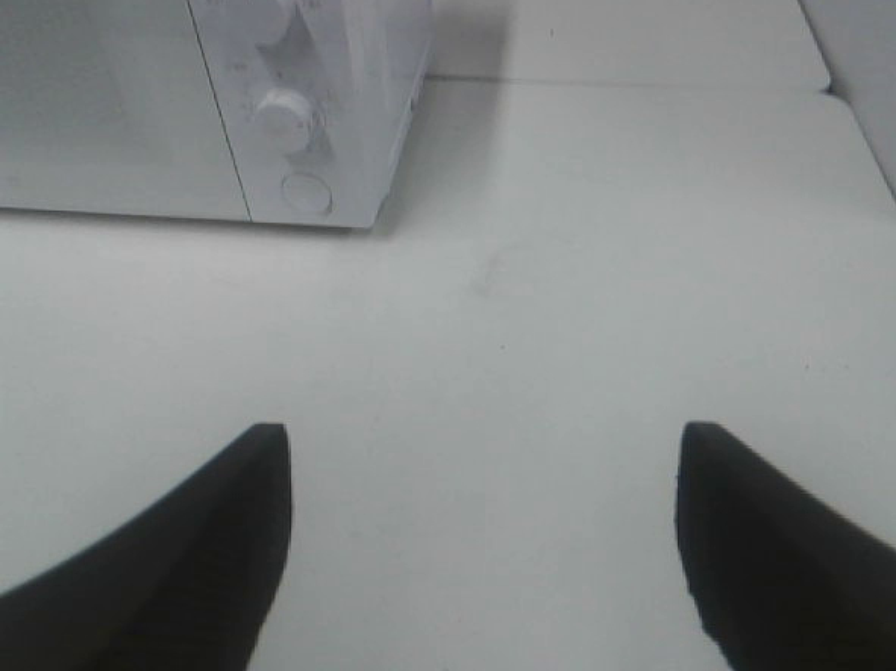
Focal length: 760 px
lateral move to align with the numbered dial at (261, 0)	left 4.6 inches
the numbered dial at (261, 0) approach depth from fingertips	13.8 inches
